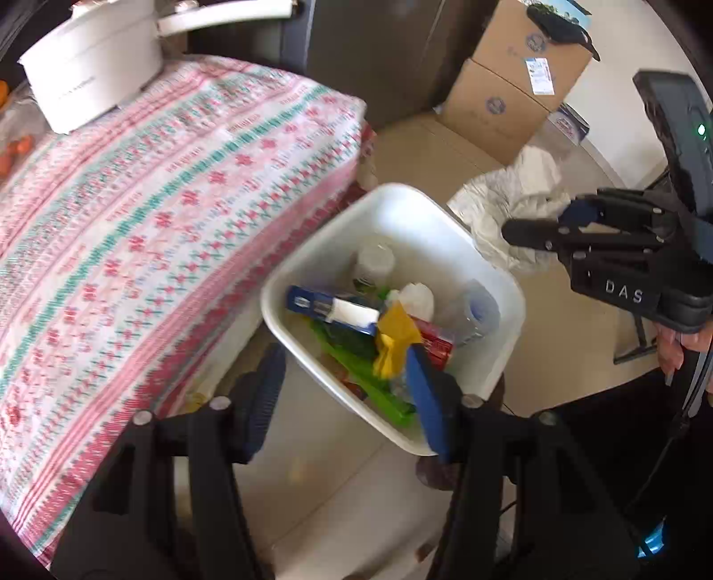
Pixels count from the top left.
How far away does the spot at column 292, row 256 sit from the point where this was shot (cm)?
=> 23.1 cm
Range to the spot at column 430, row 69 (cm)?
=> 61.3 cm
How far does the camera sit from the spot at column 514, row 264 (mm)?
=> 168 mm
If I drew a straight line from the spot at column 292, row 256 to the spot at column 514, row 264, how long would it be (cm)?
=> 17.7 cm
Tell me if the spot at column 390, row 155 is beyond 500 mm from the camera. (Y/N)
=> Y
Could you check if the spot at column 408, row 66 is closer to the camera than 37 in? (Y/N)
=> Y
